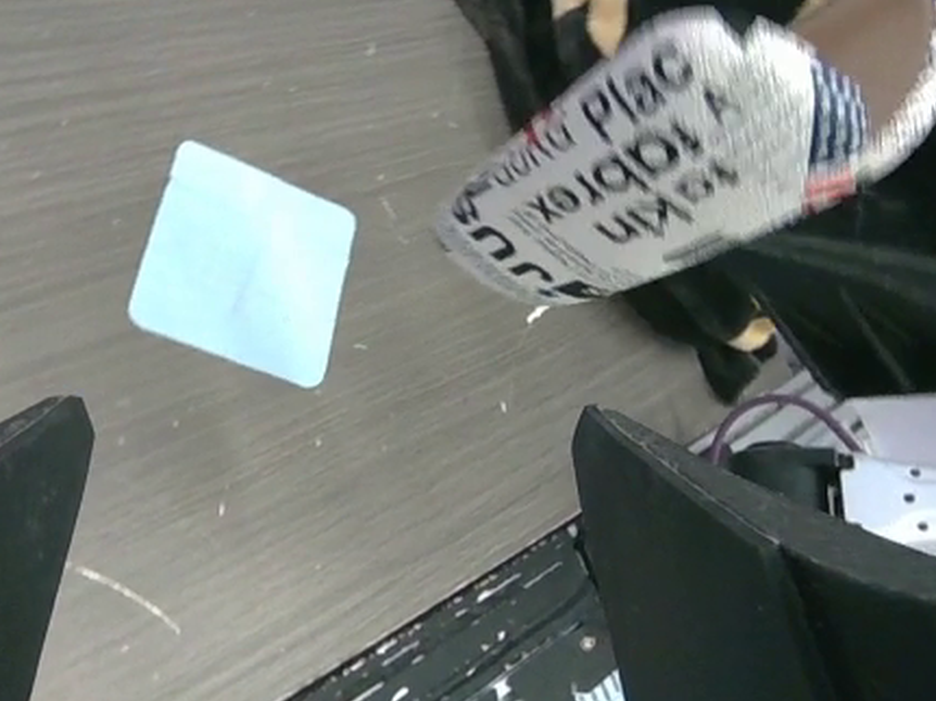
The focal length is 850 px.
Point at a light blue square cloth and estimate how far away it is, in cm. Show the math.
Location: (246, 259)
Opposite edges: (151, 230), (339, 297)
Size in the image = √((339 − 151)² + (297 − 230)²) = 200 px
Physical size ≈ 13.6 cm
Distance = focal length × physical size ÷ size in the image = 850 × 13.6 ÷ 200 = 57.8 cm
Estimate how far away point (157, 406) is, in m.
0.51
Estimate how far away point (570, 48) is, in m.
0.66
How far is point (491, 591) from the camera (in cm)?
58.1
